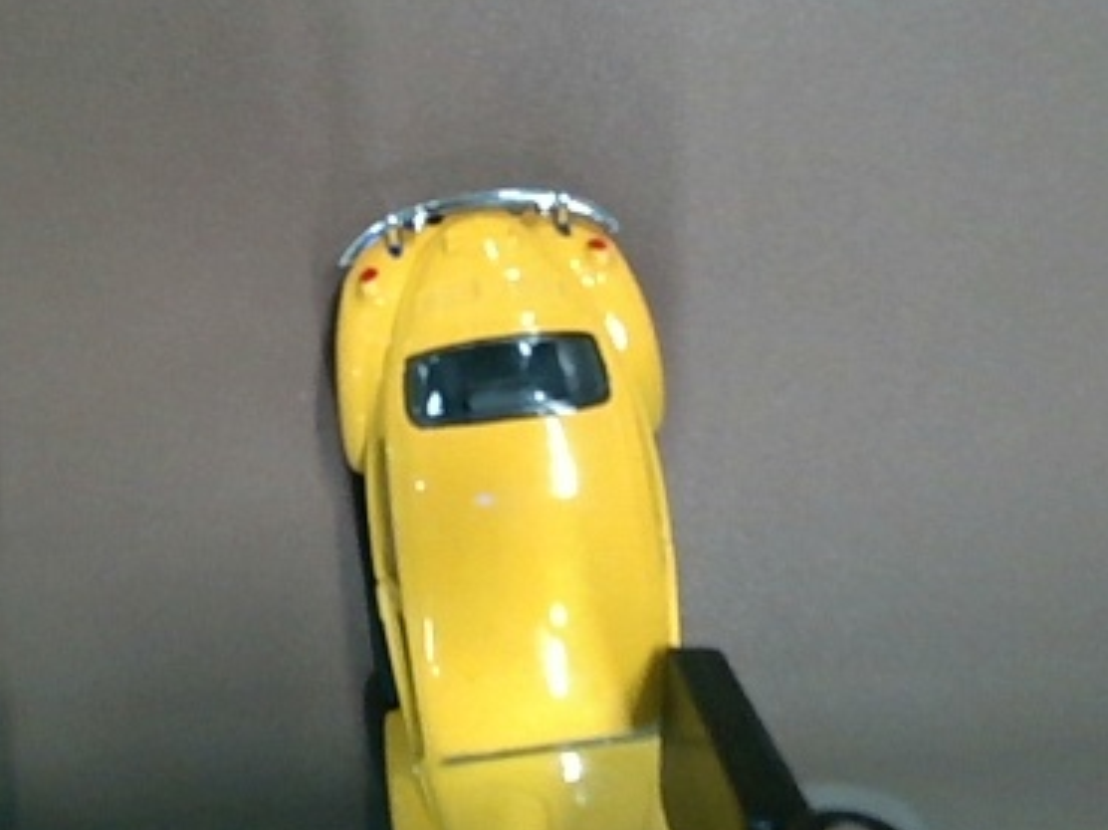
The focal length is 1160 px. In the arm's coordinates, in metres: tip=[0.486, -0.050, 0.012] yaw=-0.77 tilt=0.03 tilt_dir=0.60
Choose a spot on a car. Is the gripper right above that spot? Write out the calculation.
Car: pixel (500, 353)
Spot straight below the gripper: (339, 631)
Offset right in the image ≈ 0.023 m
Offset up in the image ≈ 0.047 m
Image right, in the arm's axes = (cos(yaw), sin(yaw)) = (cos(-0.77), sin(-0.77)) = (0.718, -0.696)
Image up, in the arm's axes = (-sin(yaw), cos(yaw)) = (0.696, 0.718)
Move = offset right × image right + offset up × image up = 0.023 × (0.718, -0.696) + 0.047 × (0.696, 0.718) = (0.049, 0.018) m
Target = tip + move = (0.486, -0.050) + (0.049, 0.018) = (0.535, -0.032) m
Length of the move = √(0.049² + 0.018²) = 0.052 m
Lined up (within 0.02 m)? 0.052 ≥ 0.02, so no
